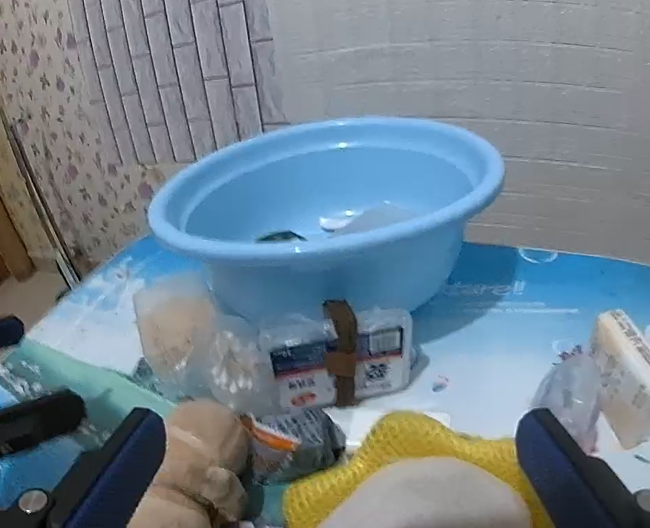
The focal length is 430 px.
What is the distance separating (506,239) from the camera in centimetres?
84.5

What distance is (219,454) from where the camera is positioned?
6.91 inches

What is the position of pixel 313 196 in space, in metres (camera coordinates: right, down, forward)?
(-0.011, -0.066, 0.408)

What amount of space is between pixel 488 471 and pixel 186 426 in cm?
13.3

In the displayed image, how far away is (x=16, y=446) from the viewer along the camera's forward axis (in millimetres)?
109

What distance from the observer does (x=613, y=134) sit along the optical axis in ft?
2.058

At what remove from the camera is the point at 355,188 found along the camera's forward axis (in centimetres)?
40.2

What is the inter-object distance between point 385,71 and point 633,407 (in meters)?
0.733

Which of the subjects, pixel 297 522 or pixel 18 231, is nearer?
pixel 297 522

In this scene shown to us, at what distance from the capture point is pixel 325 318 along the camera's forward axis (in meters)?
0.216

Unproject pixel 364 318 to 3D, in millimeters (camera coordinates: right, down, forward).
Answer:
(20, 28, 214)

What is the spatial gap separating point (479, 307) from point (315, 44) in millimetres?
676

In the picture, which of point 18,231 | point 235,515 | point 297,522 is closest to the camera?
point 297,522

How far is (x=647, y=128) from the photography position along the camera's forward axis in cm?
58.7

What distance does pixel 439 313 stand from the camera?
0.289 meters

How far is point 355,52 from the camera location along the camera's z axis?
744 mm

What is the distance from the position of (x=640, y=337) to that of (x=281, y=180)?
1.080ft

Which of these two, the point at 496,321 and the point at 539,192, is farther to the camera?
the point at 539,192

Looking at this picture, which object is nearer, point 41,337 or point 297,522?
point 297,522

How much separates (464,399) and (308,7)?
77.0 cm

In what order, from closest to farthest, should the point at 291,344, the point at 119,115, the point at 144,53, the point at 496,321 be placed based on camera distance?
the point at 291,344 < the point at 496,321 < the point at 144,53 < the point at 119,115

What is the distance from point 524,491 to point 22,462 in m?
0.302

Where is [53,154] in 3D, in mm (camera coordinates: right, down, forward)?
(-970, -403, 1255)
